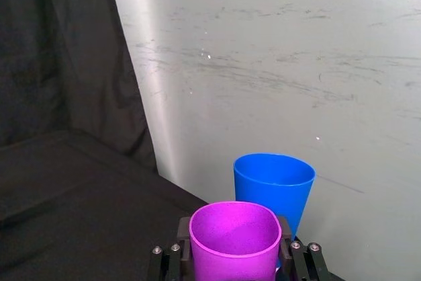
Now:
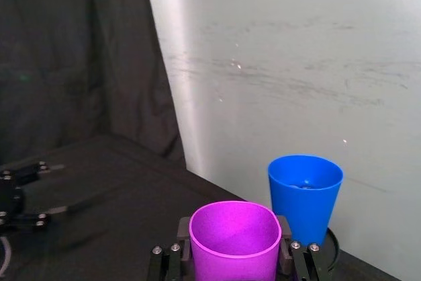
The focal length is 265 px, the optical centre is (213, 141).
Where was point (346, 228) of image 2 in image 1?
[318, 227]
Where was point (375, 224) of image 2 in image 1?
[347, 222]
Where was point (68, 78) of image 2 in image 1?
[16, 66]
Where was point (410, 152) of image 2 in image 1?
[382, 151]
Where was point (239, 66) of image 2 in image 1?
[209, 57]
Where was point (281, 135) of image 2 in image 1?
[252, 131]
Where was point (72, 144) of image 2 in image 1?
[24, 141]
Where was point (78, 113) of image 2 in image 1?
[30, 107]
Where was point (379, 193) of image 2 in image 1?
[351, 192]
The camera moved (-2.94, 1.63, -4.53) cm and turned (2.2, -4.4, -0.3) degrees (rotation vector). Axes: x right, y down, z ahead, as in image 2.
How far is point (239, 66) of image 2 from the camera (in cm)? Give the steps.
Same point in image 1: (209, 57)
Lens distortion: small
With the camera's turn undone = (209, 57) rotated by (-2.2, 4.4, 0.3) degrees = (230, 68)
Disparity in x = 230 - 239 = -9 px, too small to triangulate
Depth by eye ≈ 75.7 cm
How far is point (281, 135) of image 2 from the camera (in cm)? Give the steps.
Same point in image 1: (252, 131)
Lens distortion: small
With the camera's turn undone = (252, 131) rotated by (-2.2, 4.4, 0.3) degrees = (273, 141)
Disparity in x = 273 - 281 = -8 px, too small to triangulate
Depth by eye ≈ 72.3 cm
